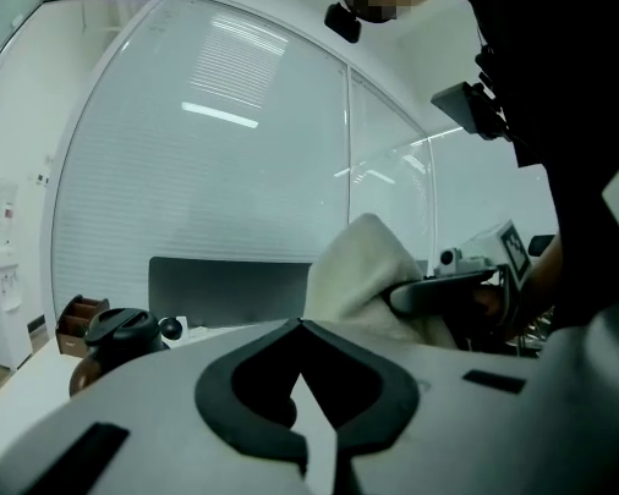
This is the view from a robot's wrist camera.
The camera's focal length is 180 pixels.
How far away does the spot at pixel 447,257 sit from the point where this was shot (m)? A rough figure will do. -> That's 0.20m.
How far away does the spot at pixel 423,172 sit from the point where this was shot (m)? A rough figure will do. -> That's 1.56m.
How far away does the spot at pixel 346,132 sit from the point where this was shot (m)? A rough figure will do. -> That's 0.96m.
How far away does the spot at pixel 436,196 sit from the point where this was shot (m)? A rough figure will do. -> That's 1.68m.
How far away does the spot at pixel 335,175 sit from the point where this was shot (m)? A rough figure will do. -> That's 0.92m.
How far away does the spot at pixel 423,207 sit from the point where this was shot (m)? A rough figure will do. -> That's 1.54m.
